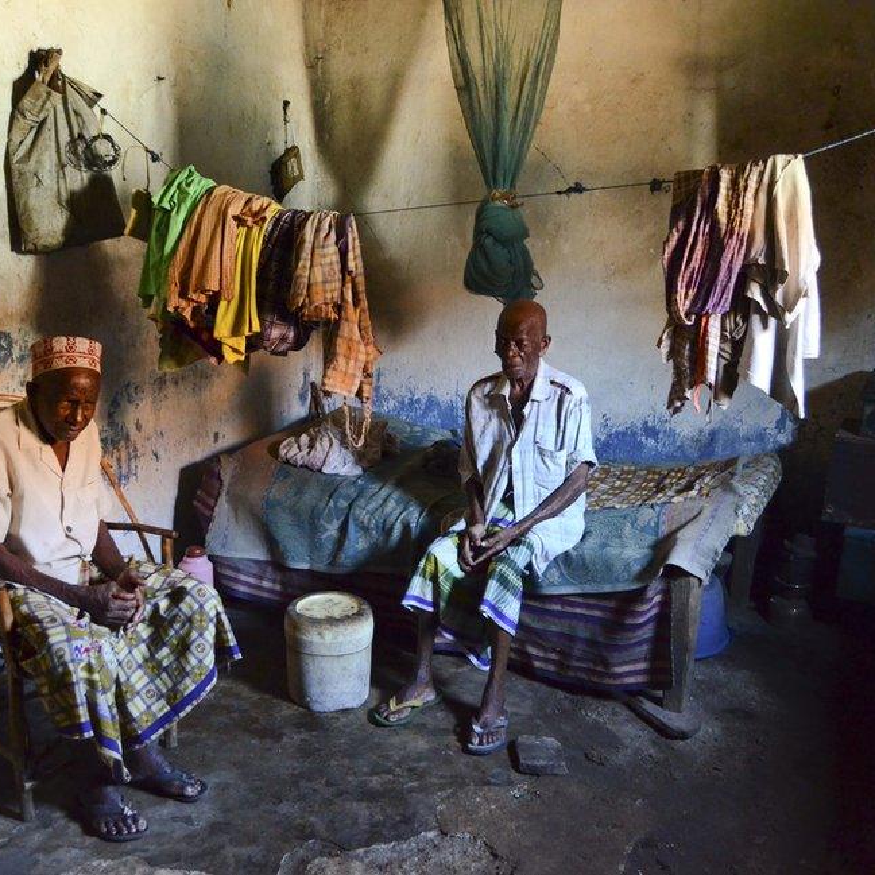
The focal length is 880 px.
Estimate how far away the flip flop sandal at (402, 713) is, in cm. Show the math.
Edge pixels: (370, 709), (431, 705)
True size ~ 24.4 cm
Apparent size = sqrt((431 - 370)**2 + (709 - 705)**2) = 61 px
Distance = focal length * true size / apparent size = 880 * 24.4 / 61 = 352.0 cm
